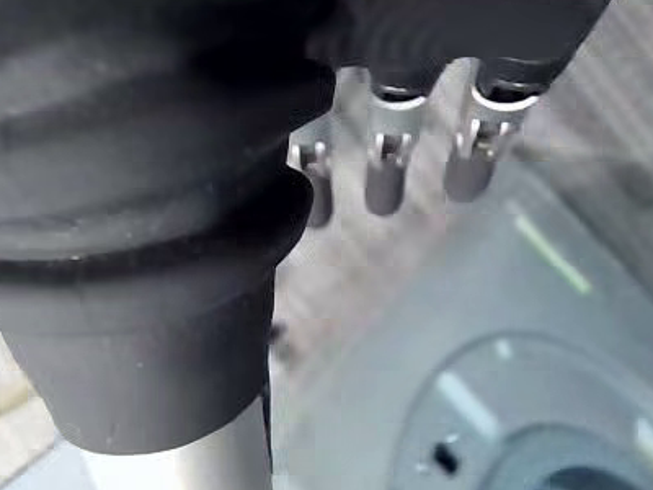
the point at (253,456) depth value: 77 millimetres
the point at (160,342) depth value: 61 millimetres
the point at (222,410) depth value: 70 millimetres
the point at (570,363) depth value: 458 millimetres
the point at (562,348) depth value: 463 millimetres
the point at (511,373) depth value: 400 millimetres
